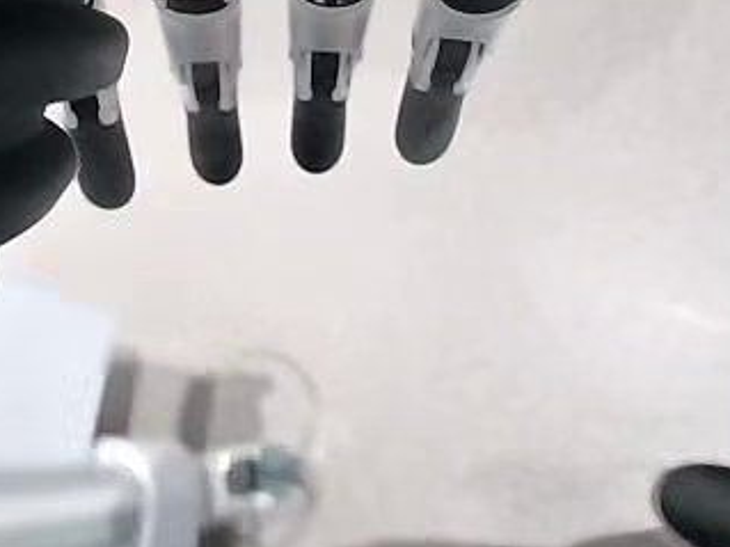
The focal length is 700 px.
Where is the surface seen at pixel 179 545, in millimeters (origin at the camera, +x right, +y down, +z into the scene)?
(-139, 204, 520)

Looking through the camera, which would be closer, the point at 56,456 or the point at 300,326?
the point at 56,456

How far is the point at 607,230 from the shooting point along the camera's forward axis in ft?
1.951

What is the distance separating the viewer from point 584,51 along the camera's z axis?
0.616 m

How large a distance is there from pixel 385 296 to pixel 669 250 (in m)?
0.229

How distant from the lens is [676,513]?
54.7cm

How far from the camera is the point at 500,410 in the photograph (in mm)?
609

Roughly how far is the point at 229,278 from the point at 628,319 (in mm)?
367

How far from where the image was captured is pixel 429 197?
0.653 metres

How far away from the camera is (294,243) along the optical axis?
69.8cm

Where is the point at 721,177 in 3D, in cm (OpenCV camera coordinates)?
(26.1, -7.1, 56.8)

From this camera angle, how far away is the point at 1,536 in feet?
1.247

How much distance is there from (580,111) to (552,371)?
0.215 m

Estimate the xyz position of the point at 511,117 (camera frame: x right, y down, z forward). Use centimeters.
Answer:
(12.4, -13.4, 63.3)

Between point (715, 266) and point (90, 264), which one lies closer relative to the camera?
point (715, 266)

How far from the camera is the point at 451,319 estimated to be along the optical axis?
0.633 metres

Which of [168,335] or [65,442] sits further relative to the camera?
[168,335]

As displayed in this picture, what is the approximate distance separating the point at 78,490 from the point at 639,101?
511 mm

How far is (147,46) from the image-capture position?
0.803 meters

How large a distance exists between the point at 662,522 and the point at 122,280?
554 millimetres

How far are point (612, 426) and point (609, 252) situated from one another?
0.135 meters
